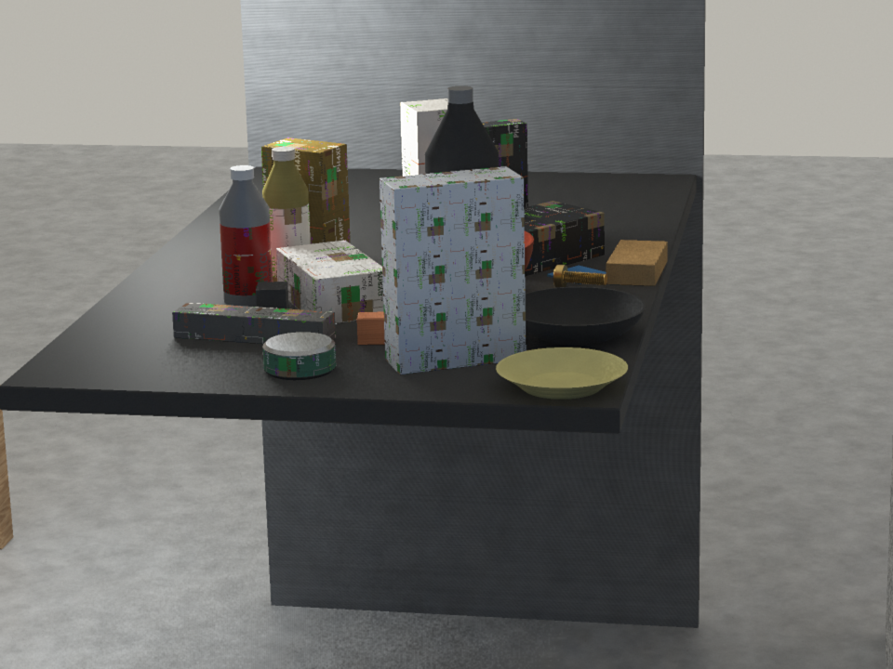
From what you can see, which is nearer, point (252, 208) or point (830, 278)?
point (252, 208)

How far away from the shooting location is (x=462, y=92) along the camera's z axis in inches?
103.42

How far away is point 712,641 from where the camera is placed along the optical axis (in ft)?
12.231

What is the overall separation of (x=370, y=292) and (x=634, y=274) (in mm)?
366

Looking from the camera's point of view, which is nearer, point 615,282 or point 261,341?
point 261,341

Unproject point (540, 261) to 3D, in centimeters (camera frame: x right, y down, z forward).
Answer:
(12.7, -9.9, 301.2)

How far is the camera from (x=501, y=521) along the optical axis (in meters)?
3.788

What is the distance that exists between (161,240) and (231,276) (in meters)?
3.551

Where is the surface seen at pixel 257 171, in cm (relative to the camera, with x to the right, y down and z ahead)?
(-30.9, -26.7, 364.8)

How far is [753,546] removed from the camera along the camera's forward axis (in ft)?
13.501

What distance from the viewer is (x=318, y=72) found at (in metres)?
3.614

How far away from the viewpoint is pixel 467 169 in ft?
8.611

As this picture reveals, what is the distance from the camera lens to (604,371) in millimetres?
2563

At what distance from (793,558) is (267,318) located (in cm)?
164.1

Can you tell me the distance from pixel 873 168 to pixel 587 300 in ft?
14.552

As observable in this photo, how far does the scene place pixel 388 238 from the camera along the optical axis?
258.3cm

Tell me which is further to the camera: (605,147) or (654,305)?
(605,147)
